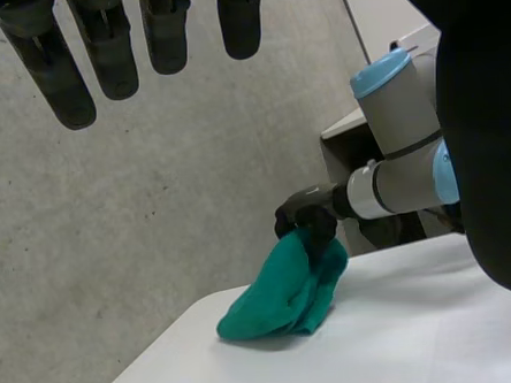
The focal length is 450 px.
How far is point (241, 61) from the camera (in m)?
1.41
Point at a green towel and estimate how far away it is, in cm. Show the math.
Pixel: (288, 300)
Opposite edges: (259, 274), (323, 321)
Apparent span = √((323 − 259)² + (321 − 274)²) = 79 px
True span ≈ 10.6 cm
Depth = focal length × true span / apparent span = 450 × 10.6 / 79 = 60.4 cm
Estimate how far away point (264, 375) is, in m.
0.55
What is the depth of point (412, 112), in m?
0.49
